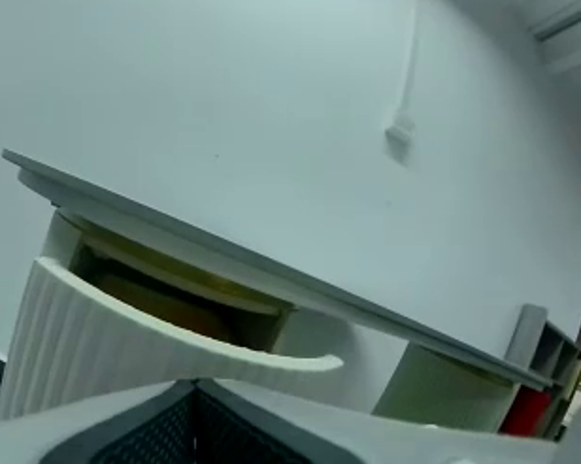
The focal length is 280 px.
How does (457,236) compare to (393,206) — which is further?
(457,236)

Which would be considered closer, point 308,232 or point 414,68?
point 308,232

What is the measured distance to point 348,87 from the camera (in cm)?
99.0

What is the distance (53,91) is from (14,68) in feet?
0.668

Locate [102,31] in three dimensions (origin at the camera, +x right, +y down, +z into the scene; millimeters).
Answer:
(-572, -693, 694)

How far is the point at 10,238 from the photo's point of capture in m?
0.600

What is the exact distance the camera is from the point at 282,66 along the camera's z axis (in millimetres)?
905

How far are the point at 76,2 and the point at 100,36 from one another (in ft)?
0.671

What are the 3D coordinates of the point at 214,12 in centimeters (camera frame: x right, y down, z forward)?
(-21.5, -76.5, 82.5)

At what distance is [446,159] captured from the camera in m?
1.151

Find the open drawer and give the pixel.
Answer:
(112, 331)

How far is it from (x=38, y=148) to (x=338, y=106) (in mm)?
1003

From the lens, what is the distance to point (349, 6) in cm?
100.9

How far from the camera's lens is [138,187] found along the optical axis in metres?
0.749

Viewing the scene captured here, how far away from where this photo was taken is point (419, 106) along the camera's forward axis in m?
1.105

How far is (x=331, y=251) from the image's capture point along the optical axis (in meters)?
0.970

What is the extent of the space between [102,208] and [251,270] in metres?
0.108
